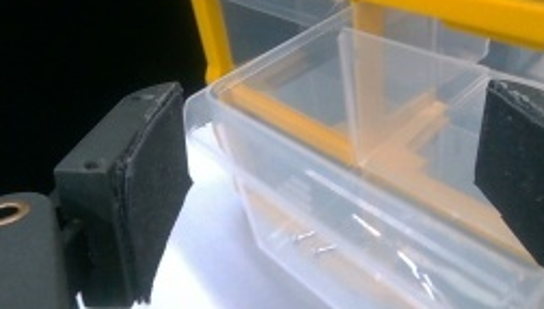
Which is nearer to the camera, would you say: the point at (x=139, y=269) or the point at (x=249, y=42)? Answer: the point at (x=139, y=269)
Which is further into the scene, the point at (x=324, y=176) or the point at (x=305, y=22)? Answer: the point at (x=305, y=22)
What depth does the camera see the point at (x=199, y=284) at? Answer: 349 mm
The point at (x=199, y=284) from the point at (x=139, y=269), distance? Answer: 278 mm
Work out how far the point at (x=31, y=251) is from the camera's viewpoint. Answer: 65 mm
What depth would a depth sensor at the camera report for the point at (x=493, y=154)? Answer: 98 mm
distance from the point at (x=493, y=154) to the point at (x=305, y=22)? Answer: 132 mm
